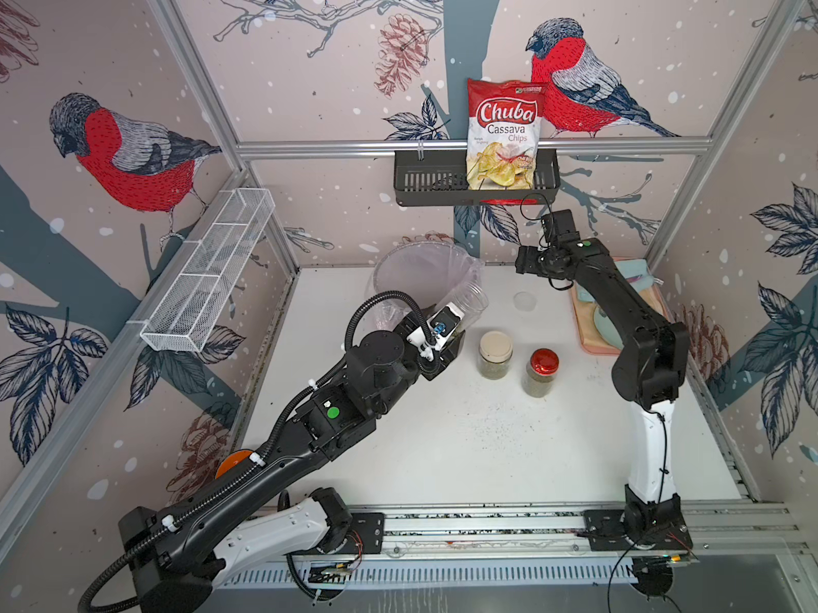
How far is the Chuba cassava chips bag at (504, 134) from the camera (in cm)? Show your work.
Edges: (468, 134), (540, 134)
Actual size: about 16.9 cm
Size in pixels = 540 - 468 = 72 px
Focal length: about 370 px
Depth = focal length * actual size / size in pixels = 370 * 16.9 / 72 = 86.8 cm
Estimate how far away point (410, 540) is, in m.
0.741
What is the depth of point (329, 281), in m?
1.255
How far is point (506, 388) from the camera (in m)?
0.956
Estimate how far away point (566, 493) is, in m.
0.814
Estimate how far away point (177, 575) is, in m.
0.391
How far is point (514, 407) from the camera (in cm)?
92.3
